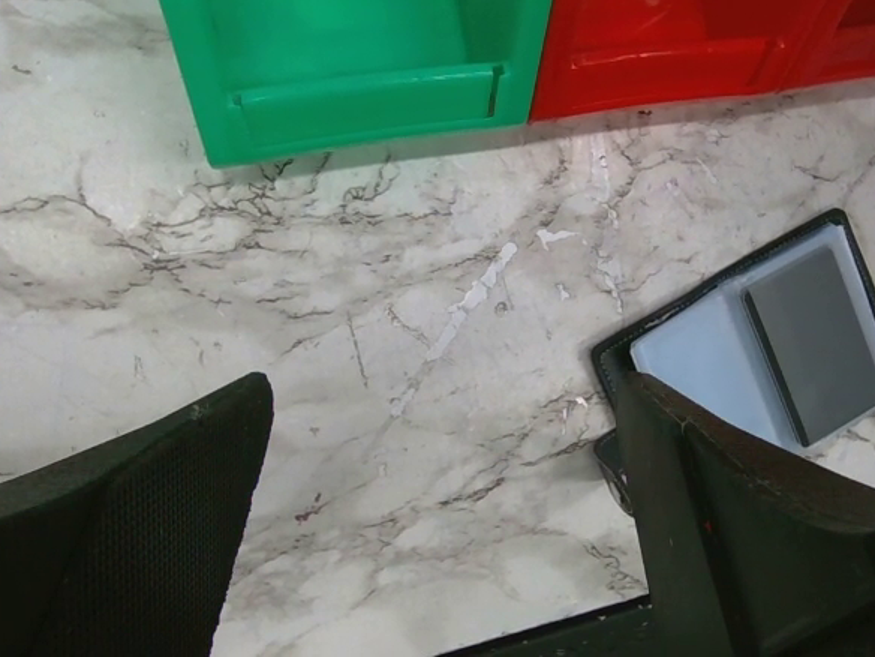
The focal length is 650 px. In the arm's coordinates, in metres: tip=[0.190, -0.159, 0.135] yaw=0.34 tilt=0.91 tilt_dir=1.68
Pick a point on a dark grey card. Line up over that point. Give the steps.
Dark grey card: pixel (802, 308)
Going straight down, the gripper lands at: (370, 350)
Offset right in the picture ≈ 0.206 m
Offset up in the picture ≈ 0.016 m
Picture right, in the arm's axes = (cos(yaw), sin(yaw)) = (cos(0.34), sin(0.34)) = (0.943, 0.333)
Picture up, in the arm's axes = (-sin(yaw), cos(yaw)) = (-0.333, 0.943)
Move = offset right × picture right + offset up × picture up = 0.206 × (0.943, 0.333) + 0.016 × (-0.333, 0.943) = (0.189, 0.084) m
Goal = tip + move = (0.190, -0.159) + (0.189, 0.084) = (0.379, -0.075) m
Distance to move = √(0.189² + 0.084²) = 0.207 m
Lined up to begin with (within 0.02 m)? 0.207 ≥ 0.02, so no
